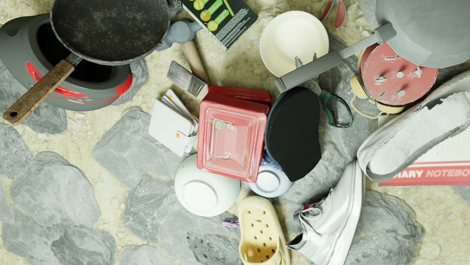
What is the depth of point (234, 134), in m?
0.587
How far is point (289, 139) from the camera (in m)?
0.567
